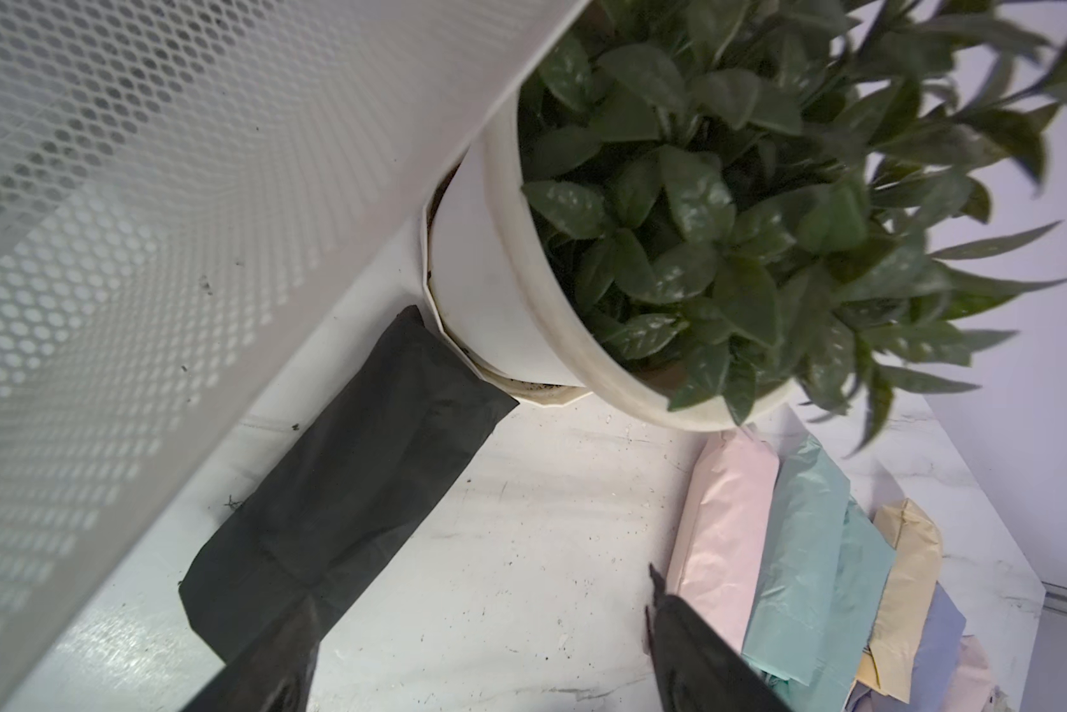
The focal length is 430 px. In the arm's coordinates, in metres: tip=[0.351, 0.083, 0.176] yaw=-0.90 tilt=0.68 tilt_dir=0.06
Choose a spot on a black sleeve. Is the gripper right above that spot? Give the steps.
Black sleeve: at (348, 475)
Where the gripper would land: (386, 508)
Offset right in the image ≈ -0.018 m
Offset up in the image ≈ 0.016 m
Image right, in the arm's axes = (cos(yaw), sin(yaw)) = (cos(-0.90), sin(-0.90)) = (0.622, -0.783)
Image up, in the arm's axes = (-sin(yaw), cos(yaw)) = (0.783, 0.622)
Move = offset right × image right + offset up × image up = -0.018 × (0.622, -0.783) + 0.016 × (0.783, 0.622) = (0.001, 0.024) m
New position = tip + move = (0.351, 0.083) + (0.001, 0.024) = (0.352, 0.107) m
Distance to move = √(0.001² + 0.024²) = 0.024 m
Lined up (within 0.02 m)? 0.024 ≥ 0.02, so no
